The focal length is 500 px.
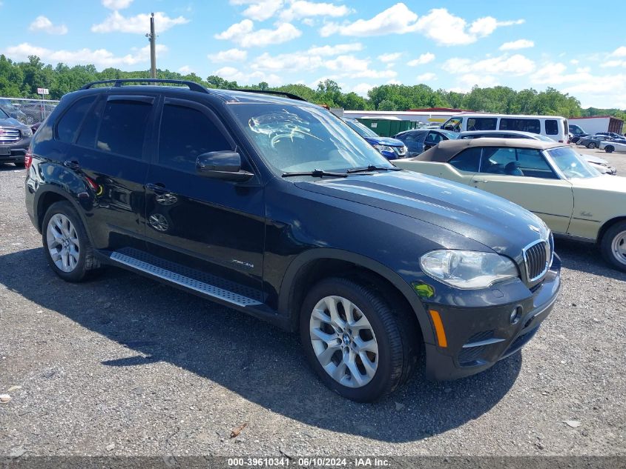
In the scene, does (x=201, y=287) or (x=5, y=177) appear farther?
(x=5, y=177)

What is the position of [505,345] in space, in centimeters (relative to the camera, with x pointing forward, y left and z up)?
(293, -112, -65)

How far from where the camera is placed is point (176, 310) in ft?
14.8

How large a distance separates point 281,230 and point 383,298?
821 mm

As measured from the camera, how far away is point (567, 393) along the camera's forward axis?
3.40m

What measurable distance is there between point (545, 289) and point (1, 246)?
20.2 ft

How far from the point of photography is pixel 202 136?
12.9 feet

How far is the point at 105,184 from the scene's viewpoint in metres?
4.43

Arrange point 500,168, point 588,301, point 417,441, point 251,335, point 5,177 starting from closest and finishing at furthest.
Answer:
point 417,441
point 251,335
point 588,301
point 500,168
point 5,177

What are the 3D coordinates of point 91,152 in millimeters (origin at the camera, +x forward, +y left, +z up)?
(4647, 2045, 760)

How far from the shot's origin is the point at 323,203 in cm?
324

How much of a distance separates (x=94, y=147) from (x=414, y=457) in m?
3.79

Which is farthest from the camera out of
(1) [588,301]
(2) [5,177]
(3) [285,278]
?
(2) [5,177]

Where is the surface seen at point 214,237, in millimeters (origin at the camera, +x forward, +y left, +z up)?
(3699, 722, -22)

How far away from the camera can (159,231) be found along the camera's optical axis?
4.07 m

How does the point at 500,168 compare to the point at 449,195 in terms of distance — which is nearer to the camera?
the point at 449,195

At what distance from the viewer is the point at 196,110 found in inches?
158

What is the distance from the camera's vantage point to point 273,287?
3.44 m

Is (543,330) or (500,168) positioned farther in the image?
(500,168)

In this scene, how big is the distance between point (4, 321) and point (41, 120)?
20832 mm

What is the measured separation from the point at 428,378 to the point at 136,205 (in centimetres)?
271

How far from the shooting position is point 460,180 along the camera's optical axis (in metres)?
7.59

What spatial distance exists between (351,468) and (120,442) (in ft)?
4.10
